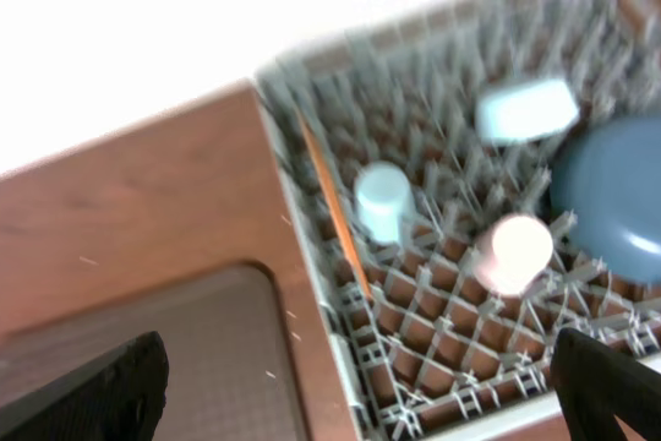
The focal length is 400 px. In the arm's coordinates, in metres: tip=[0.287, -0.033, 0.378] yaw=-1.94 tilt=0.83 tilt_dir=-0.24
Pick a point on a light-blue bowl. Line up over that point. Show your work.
Light-blue bowl: pixel (654, 196)
Spot straight below the gripper: (397, 380)
Gap right in the picture ≈ 0.262 m
Gap up in the picture ≈ 0.169 m
Picture right, in the arm's axes = (cos(yaw), sin(yaw)) = (cos(-1.94), sin(-1.94)) = (-0.361, -0.933)
Picture up, in the arm's axes = (-sin(yaw), cos(yaw)) = (0.933, -0.361)
Move = gap right · picture right + gap up · picture up = 0.262 · (-0.361, -0.933) + 0.169 · (0.933, -0.361) = (0.063, -0.305) m
Target = tip + move = (0.287, -0.033) + (0.063, -0.305) = (0.350, -0.338) m
Length of the move = √(0.063² + (-0.305)²) = 0.311 m
Lined up before moving (within 0.02 m)? 0.311 ≥ 0.02, so no
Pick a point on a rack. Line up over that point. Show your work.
Rack: pixel (328, 317)
Spot straight below the gripper: (397, 380)
Gap right in the picture ≈ -0.063 m
Gap up in the picture ≈ 0.056 m
Picture right, in the arm's axes = (cos(yaw), sin(yaw)) = (cos(-1.94), sin(-1.94)) = (-0.361, -0.933)
Picture up, in the arm's axes = (-sin(yaw), cos(yaw)) = (0.933, -0.361)
Move = gap right · picture right + gap up · picture up = -0.063 · (-0.361, -0.933) + 0.056 · (0.933, -0.361) = (0.075, 0.039) m
Target = tip + move = (0.287, -0.033) + (0.075, 0.039) = (0.362, 0.006) m
Length of the move = √(0.075² + 0.039²) = 0.085 m
Lined up before moving (within 0.02 m)? 0.085 ≥ 0.02, so no
